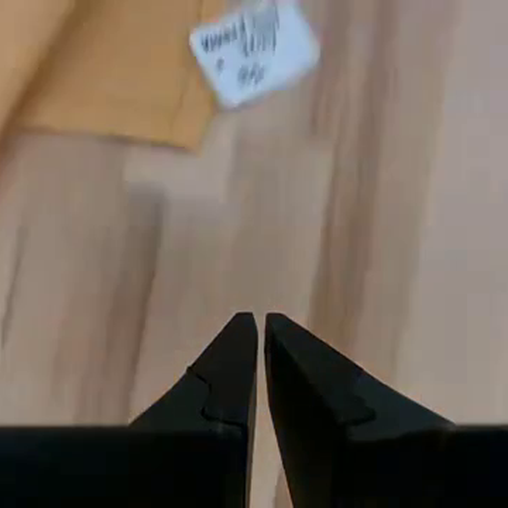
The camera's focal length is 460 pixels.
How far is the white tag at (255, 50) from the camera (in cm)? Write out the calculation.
Physical span ≈ 5.0 cm
Endpoints: (205, 75), (310, 23)
Apparent span = √((310 - 205)² + (75 - 23)²) = 117 px
Depth = focal length × physical span / apparent span = 460 × 5.0 / 117 = 19.7 cm
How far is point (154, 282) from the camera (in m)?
0.195
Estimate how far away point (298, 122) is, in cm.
19.4
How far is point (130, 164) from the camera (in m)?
0.191
